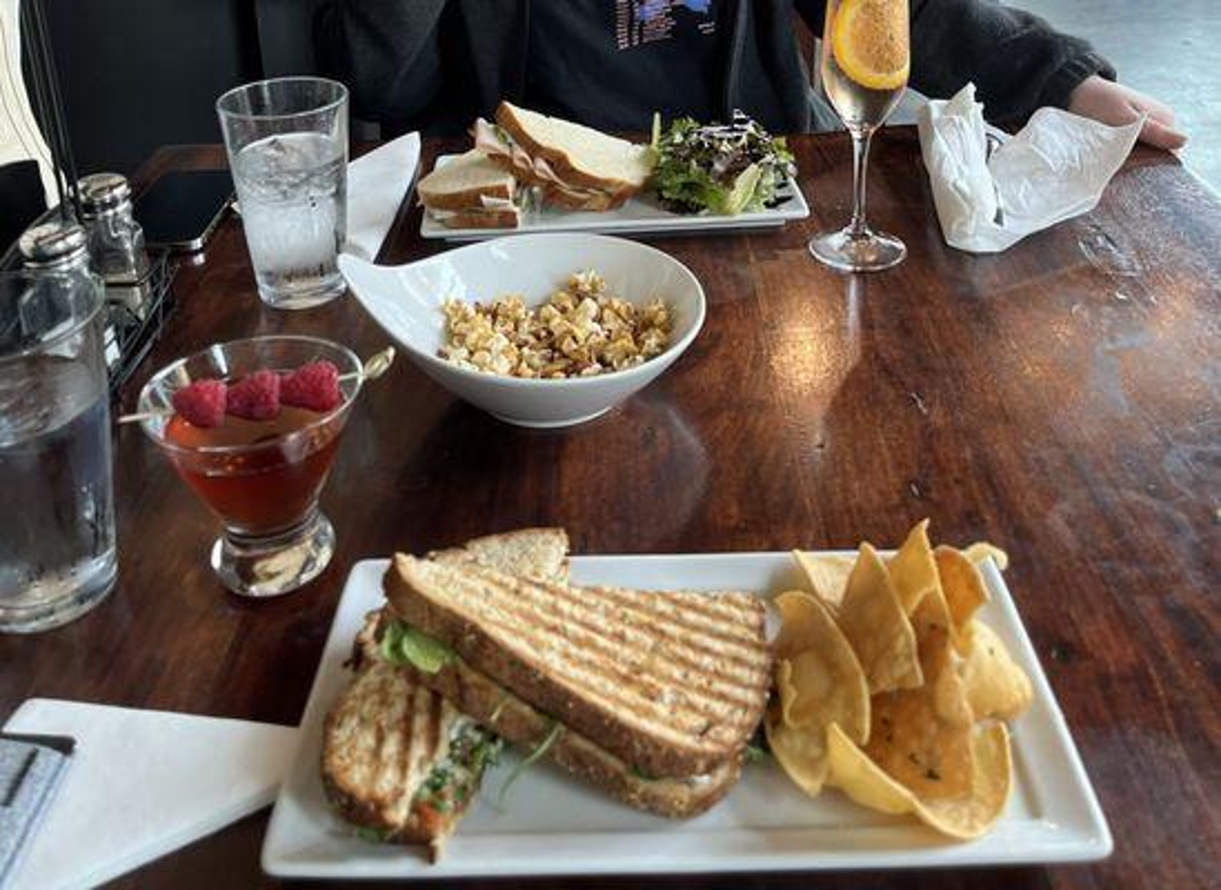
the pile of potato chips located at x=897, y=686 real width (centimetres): 10
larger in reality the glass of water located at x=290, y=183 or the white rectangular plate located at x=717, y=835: white rectangular plate
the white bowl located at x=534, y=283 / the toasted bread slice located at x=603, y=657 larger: white bowl
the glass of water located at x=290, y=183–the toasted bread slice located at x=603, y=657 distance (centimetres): 45
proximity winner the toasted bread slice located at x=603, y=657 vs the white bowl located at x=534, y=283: toasted bread slice
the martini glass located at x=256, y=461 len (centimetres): 11
